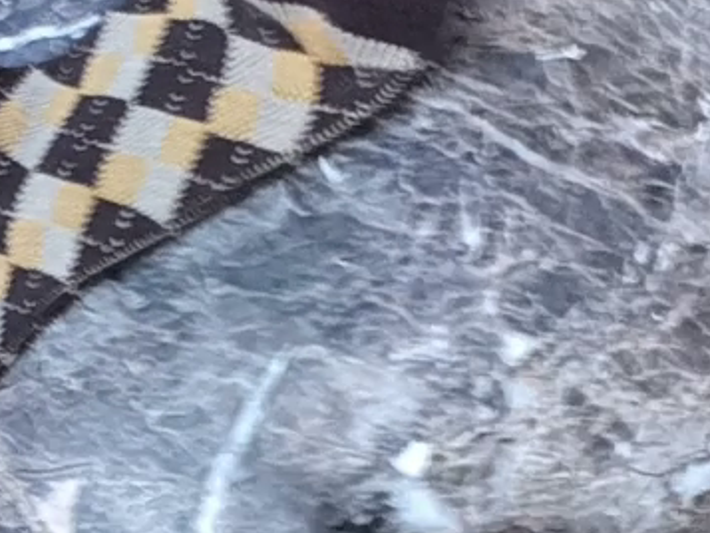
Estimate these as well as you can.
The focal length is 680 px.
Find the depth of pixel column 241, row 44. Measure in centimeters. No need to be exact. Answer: That's 14 centimeters.
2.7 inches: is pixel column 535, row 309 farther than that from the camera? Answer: Yes.
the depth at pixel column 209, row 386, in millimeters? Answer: Roughly 128 millimeters.
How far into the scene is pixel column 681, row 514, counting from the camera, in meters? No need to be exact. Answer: Pixel column 681, row 514 sits about 0.09 meters away.
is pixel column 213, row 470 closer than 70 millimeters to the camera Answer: No.
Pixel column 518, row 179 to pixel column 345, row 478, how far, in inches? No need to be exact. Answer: About 2 inches.
